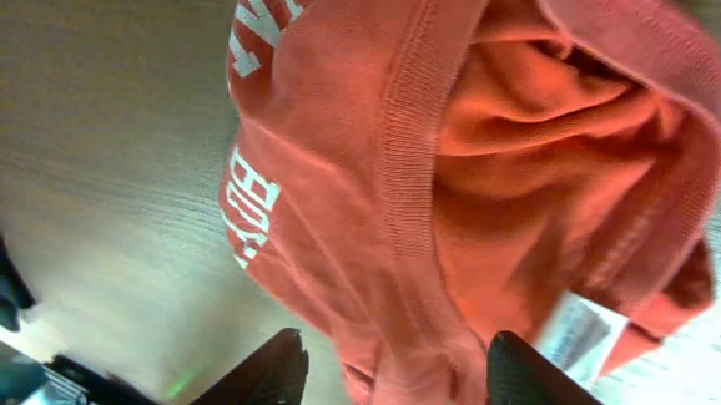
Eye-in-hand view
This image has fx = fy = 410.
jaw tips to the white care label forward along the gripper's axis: 0.05 meters
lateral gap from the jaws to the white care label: right: 0.07 meters
